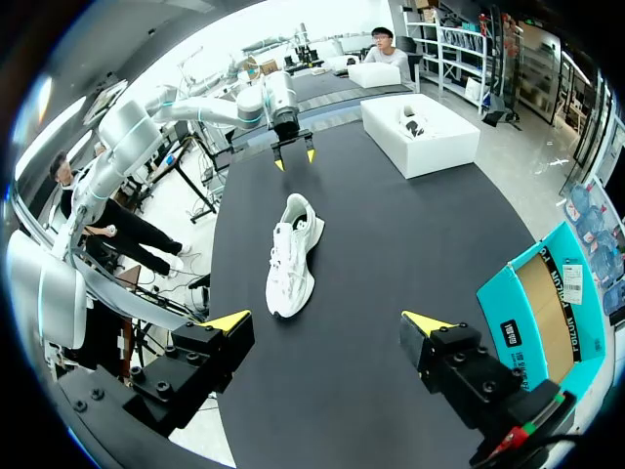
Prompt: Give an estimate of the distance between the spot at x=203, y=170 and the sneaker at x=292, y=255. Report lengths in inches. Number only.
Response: 125.3

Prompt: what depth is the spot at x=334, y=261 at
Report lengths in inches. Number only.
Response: 19.8

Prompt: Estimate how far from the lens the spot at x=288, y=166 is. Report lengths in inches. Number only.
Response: 30.2

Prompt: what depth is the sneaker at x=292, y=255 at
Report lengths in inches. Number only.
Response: 16.6

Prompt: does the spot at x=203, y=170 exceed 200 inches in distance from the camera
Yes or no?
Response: no

